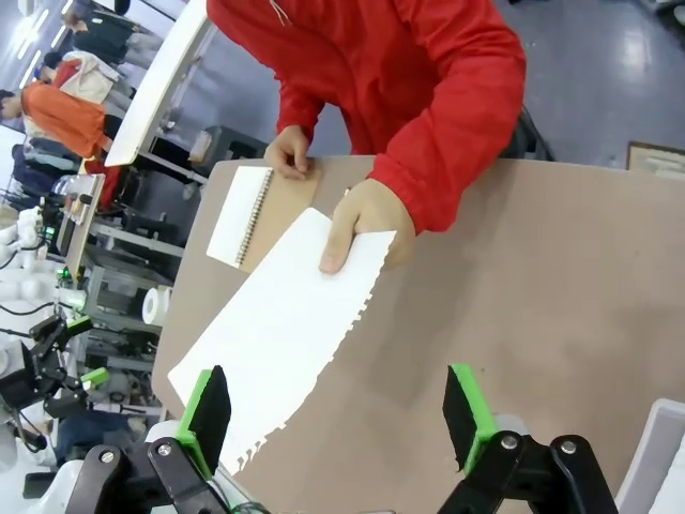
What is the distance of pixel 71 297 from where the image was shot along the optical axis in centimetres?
200.5

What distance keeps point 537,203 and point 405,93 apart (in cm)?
29.2

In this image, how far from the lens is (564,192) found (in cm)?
38.8

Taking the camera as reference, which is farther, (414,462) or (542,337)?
(414,462)

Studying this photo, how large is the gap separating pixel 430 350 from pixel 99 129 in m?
2.533

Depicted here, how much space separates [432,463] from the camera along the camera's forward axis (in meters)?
0.410

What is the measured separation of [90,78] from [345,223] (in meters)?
4.411

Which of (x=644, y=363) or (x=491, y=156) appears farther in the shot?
(x=491, y=156)

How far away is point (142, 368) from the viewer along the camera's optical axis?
2.334 m

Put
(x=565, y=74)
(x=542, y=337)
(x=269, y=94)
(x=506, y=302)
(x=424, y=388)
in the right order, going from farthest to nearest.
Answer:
(x=269, y=94), (x=565, y=74), (x=424, y=388), (x=506, y=302), (x=542, y=337)

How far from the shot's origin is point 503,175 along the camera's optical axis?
0.442 meters

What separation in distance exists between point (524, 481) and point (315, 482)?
1.643 ft

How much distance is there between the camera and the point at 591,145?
1145 millimetres

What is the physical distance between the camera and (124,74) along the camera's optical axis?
399.1 centimetres

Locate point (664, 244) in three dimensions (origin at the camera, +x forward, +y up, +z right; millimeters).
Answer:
(303, 24, 332)

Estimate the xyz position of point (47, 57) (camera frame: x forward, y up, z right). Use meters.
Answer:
(2.972, 2.367, -3.321)

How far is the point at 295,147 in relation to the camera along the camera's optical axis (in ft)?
2.143

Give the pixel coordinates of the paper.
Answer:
[287, 335]
